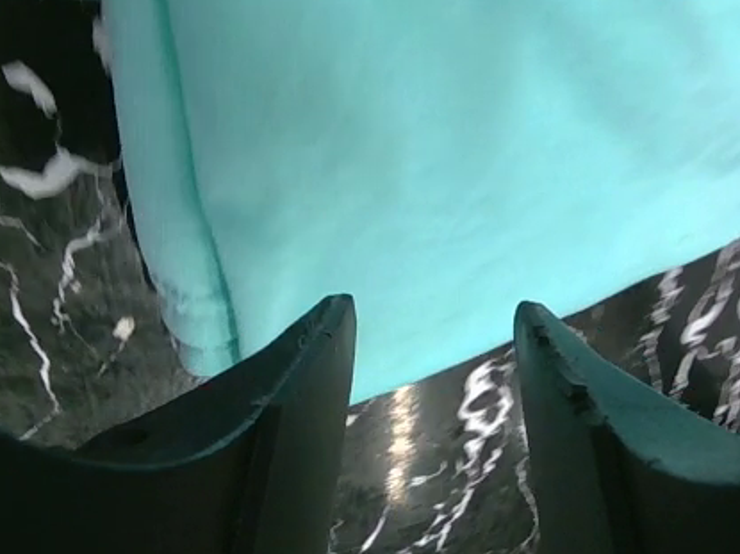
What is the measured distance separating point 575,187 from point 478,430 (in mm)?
132

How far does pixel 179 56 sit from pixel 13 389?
0.103m

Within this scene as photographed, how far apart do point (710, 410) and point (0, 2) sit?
0.387 m

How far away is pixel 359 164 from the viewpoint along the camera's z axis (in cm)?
16.6

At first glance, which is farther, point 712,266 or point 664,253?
point 712,266

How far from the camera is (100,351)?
0.639 feet

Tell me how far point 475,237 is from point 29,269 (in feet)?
0.367

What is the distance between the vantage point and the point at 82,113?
160 millimetres

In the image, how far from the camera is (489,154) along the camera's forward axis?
179mm

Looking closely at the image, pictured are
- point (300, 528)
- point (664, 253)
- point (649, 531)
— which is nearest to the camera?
point (649, 531)

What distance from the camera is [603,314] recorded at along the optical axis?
289mm

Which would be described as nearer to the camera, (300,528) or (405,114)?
(300,528)

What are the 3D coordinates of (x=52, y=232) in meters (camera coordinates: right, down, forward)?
(-0.074, -0.011, 0.172)

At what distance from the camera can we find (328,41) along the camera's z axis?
14.8 centimetres

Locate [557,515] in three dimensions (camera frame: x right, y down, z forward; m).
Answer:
(0.029, 0.036, 0.106)

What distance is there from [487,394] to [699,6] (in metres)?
0.165

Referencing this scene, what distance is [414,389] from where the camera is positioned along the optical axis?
0.260 m

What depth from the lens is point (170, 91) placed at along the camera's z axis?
14.4 cm

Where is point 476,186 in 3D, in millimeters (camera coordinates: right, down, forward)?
(29, -24, 183)

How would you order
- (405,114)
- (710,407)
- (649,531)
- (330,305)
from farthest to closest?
(710,407) > (405,114) > (330,305) > (649,531)

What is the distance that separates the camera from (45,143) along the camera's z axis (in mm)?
160

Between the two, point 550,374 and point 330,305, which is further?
point 330,305

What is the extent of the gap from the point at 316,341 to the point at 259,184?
0.055 metres
